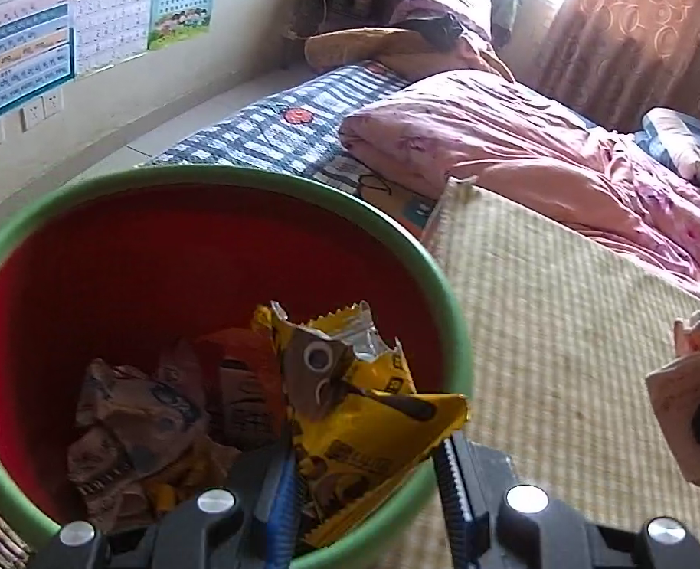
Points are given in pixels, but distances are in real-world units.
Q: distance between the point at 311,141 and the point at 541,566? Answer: As the crow flies, the point at 311,141 to the point at 541,566 is 1.119 meters.
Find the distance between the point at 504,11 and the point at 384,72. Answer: distance from the point at 504,11 to the point at 384,72 is roughly 1.331 meters
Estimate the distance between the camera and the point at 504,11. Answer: From the lens, the point at 504,11 is about 2.320 meters away.
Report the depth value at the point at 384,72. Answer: Measured from the camera, the point at 384,72 is 1.600 meters away.
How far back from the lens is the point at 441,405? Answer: The camera is separated from the point at 441,405 by 0.096 meters.
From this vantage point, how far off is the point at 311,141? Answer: The camera depth at the point at 311,141 is 1.101 meters.
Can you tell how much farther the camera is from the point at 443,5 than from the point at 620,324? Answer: The camera's distance to the point at 443,5 is greater than its distance to the point at 620,324 by 1.566 meters.
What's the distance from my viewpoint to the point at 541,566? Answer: The point at 541,566 is at a depth of 0.058 meters.
